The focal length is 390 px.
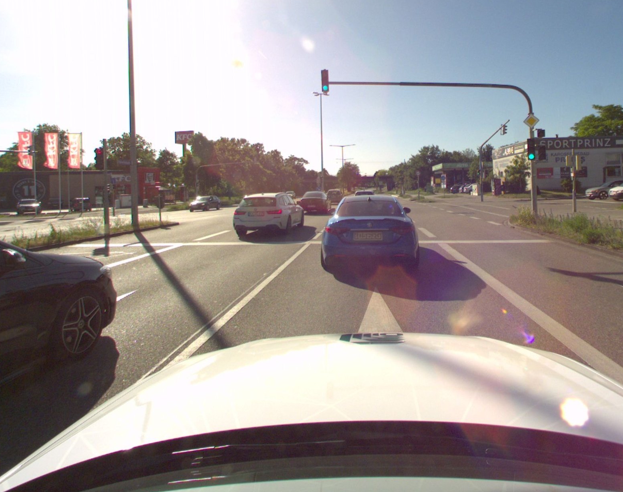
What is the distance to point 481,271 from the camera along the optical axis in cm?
683

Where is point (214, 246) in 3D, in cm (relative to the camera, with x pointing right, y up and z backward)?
(-262, 4, -1138)

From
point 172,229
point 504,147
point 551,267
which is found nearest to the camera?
point 551,267

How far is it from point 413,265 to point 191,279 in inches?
152

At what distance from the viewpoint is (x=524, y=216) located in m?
13.5

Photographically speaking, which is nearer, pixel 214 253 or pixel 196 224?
pixel 214 253

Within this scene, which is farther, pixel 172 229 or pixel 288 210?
pixel 172 229

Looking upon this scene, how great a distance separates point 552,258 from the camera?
25.6ft

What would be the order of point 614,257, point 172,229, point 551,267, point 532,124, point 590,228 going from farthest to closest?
point 172,229 > point 532,124 > point 590,228 > point 614,257 > point 551,267

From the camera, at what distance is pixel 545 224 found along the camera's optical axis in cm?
1156

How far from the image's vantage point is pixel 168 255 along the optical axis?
33.5 feet

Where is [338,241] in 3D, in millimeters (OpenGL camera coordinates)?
(481, 88, -6667)

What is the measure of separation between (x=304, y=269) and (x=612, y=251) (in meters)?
6.78

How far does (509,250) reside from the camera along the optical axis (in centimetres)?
900

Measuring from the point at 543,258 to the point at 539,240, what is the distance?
2998mm

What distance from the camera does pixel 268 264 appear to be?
8.33 meters

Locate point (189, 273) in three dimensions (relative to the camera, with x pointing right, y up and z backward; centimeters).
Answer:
(-225, -47, -792)

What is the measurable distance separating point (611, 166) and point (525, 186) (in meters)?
9.24

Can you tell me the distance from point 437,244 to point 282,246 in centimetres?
418

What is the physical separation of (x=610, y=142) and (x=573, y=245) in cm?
4196

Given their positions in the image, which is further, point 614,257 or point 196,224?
point 196,224

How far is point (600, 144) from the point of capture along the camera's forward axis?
39265mm

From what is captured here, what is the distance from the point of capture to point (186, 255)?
10.1 m
